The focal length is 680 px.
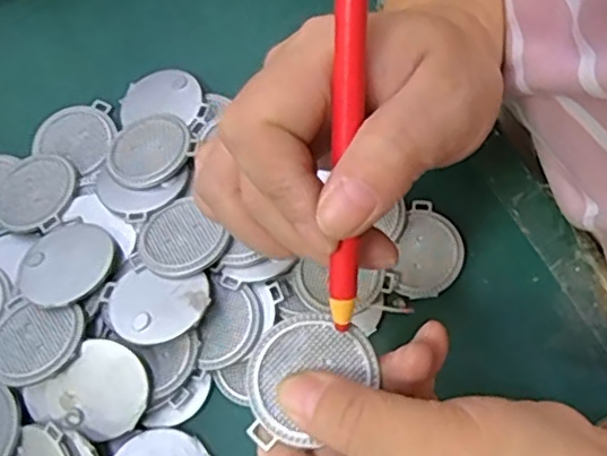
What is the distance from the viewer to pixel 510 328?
0.300 m

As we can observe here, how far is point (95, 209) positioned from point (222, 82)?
0.087 m

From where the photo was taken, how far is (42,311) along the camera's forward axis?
30.8cm

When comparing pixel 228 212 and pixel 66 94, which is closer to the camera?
pixel 228 212

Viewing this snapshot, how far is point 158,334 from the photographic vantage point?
0.290 m

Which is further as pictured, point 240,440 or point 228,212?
point 240,440

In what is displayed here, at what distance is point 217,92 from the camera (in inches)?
13.84

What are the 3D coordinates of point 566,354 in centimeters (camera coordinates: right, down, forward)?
(11.9, 5.7, 29.3)

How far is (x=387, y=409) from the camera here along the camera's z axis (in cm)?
18.8

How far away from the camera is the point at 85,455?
28.8cm

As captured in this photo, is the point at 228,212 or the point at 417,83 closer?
the point at 417,83

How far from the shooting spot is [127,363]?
298 millimetres

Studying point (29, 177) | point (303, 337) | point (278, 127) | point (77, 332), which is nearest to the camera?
point (278, 127)

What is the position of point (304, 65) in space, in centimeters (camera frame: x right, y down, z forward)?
(0.1, -4.5, 19.0)

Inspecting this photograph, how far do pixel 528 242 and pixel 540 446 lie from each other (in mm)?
151

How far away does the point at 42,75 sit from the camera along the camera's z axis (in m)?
0.369

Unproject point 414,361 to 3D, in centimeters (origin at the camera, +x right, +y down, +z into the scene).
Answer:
(3.4, 4.1, 20.5)

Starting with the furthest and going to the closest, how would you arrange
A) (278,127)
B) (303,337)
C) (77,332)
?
(77,332)
(303,337)
(278,127)

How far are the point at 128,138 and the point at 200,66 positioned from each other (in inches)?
2.09

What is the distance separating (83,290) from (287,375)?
0.409 feet

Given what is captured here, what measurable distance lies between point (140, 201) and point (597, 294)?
21.2 centimetres

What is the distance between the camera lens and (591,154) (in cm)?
22.8

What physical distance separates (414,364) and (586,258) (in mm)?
139
